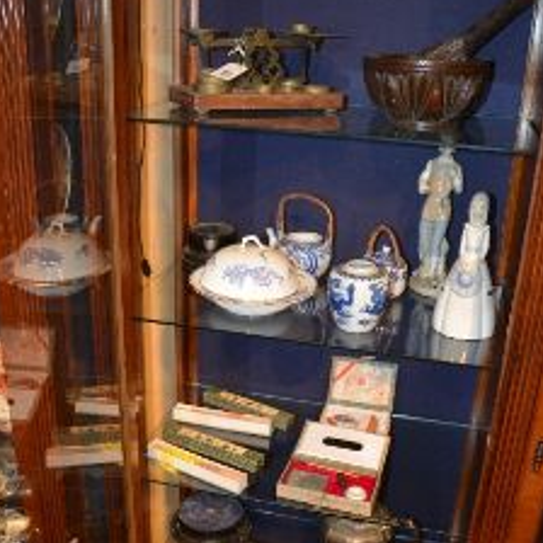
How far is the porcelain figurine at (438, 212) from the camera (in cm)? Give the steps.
Opposite edges: (444, 145), (431, 298)
True size ~ 26.4 cm
Size in pixels = sqrt((444 - 431)**2 + (298 - 145)**2) = 154 px
Focal length ~ 690 px
Distance from the camera = focal length * true size / size in pixels = 690 * 26.4 / 154 = 118.3 cm
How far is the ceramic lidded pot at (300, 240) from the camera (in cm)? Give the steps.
Opposite edges: (316, 195), (316, 281)
True size ~ 15.7 cm
Size in pixels = 281 - 195 = 86 px
Distance from the camera = focal length * true size / size in pixels = 690 * 15.7 / 86 = 126.0 cm
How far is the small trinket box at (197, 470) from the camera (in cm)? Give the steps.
Opposite edges: (147, 449), (247, 488)
True size ~ 20.8 cm
Size in pixels = sqrt((247 - 147)**2 + (488 - 449)**2) = 107 px
Distance from the camera = focal length * true size / size in pixels = 690 * 20.8 / 107 = 134.1 cm
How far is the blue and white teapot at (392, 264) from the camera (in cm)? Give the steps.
Opposite edges: (372, 231), (406, 290)
True size ~ 12.2 cm
Size in pixels = sqrt((406 - 372)**2 + (290 - 231)**2) = 68 px
Distance from the camera = focal length * true size / size in pixels = 690 * 12.2 / 68 = 123.8 cm
